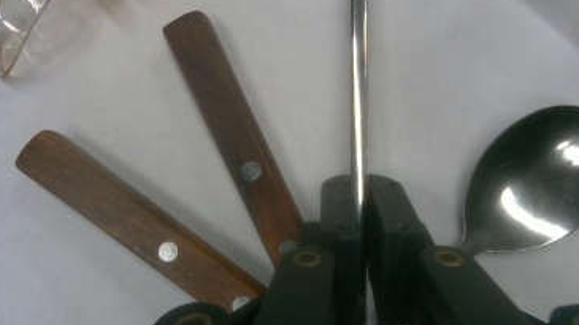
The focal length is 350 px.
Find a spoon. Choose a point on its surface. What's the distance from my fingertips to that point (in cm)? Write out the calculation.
Where the fingertips would meet: pixel (355, 199), depth ≈ 11.2 cm
Spoon: pixel (549, 173), depth ≈ 10.1 cm
Forward = object depth - fingertip depth = 10.1 - 11.2 = -1.1 cm
Right of the fingertips ≈ 5.6 cm
Down from the fingertips ≈ -0.8 cm
Total distance = sqrt(forward^2 + right^2 + down^2) = sqrt((-1.1)^2 + 5.6^2 + (-0.8)^2) = 5.8 cm
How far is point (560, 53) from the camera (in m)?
0.120
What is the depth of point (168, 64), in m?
0.125
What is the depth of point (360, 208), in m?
0.090
